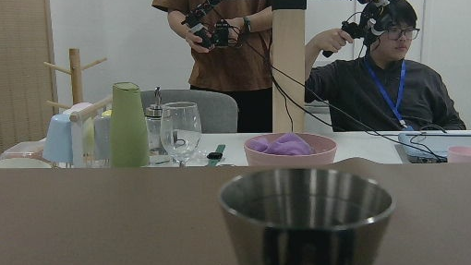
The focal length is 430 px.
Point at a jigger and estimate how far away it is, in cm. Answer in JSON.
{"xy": [307, 228], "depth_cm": 15.2}
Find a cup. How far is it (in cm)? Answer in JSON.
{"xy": [459, 154], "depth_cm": 87.8}
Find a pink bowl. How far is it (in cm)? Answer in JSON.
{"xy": [284, 160], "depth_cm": 80.4}
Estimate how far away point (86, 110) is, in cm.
86.1
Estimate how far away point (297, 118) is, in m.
1.320
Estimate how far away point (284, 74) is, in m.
1.299
